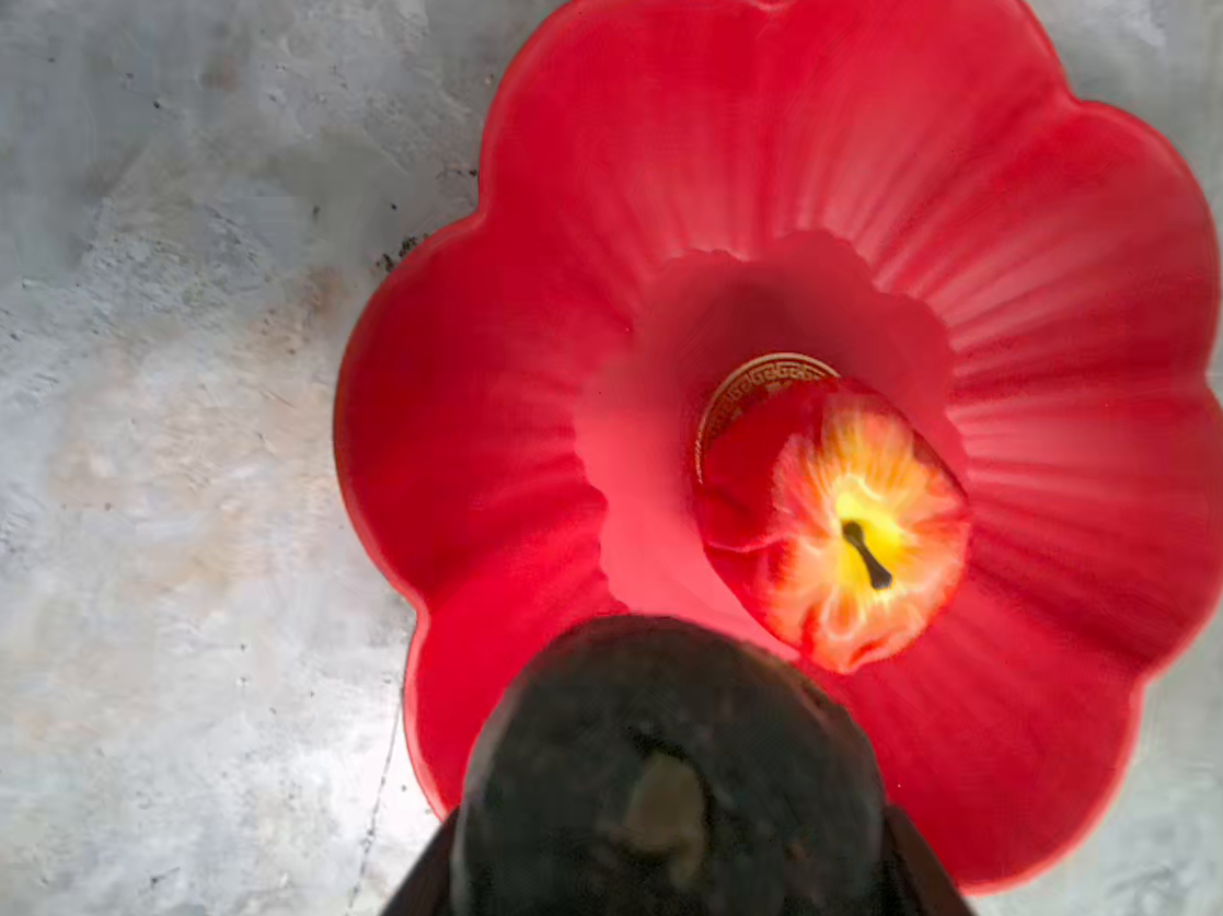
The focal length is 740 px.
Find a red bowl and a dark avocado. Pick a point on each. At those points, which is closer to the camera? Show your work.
Red bowl: at (768, 118), depth ≈ 20.8 cm
Dark avocado: at (671, 798), depth ≈ 7.0 cm
Comparison: 7.0 < 20.8
Answer: dark avocado
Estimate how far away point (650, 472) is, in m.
0.234
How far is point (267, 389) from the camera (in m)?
0.210
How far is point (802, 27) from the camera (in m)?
0.190
